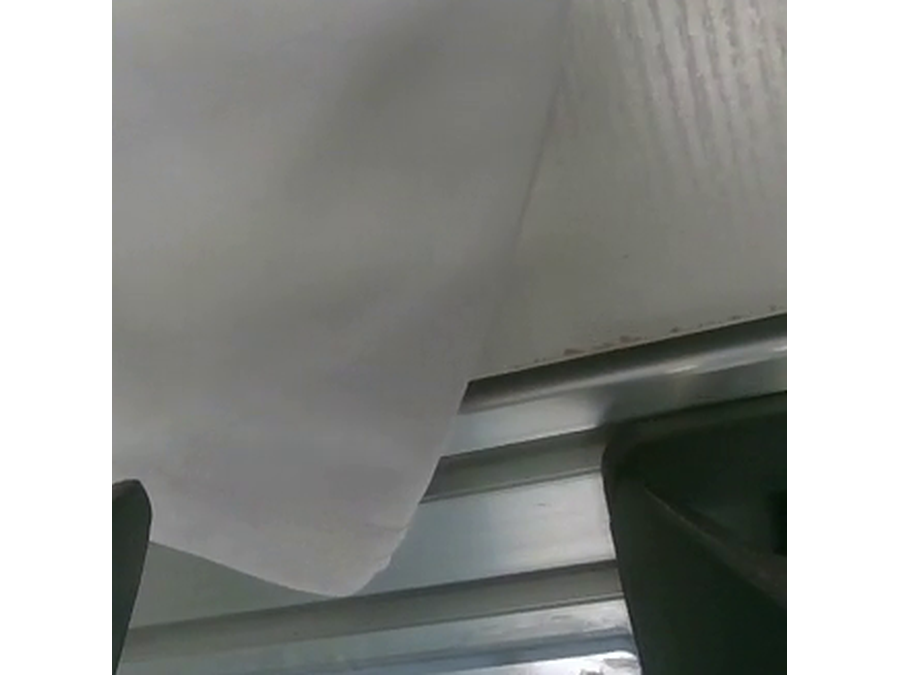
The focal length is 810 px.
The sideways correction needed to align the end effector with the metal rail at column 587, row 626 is five centimetres to the right.
